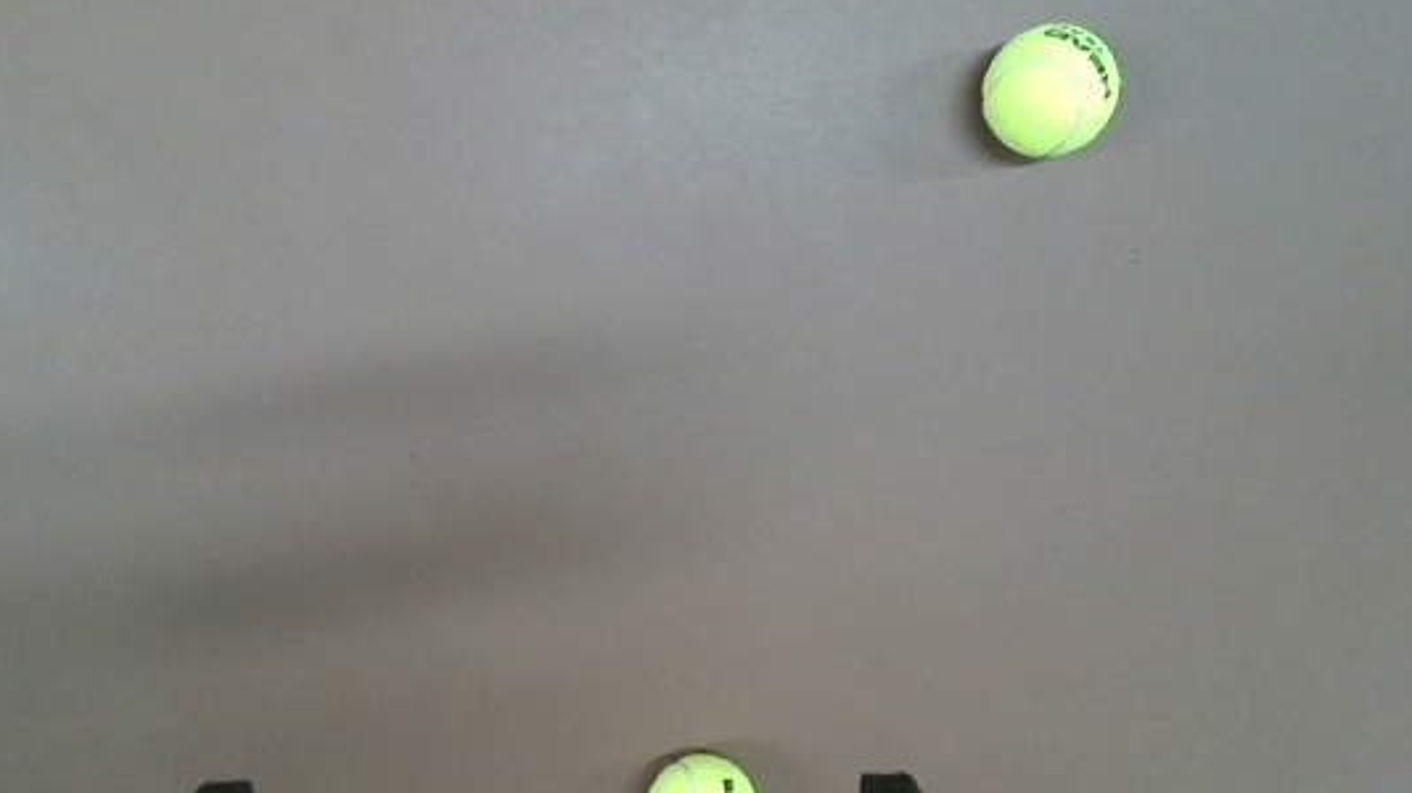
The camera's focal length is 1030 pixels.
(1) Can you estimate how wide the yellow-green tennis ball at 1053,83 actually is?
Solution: The yellow-green tennis ball at 1053,83: about 6.7 centimetres.
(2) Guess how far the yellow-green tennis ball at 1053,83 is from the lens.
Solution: That's 51.2 centimetres.
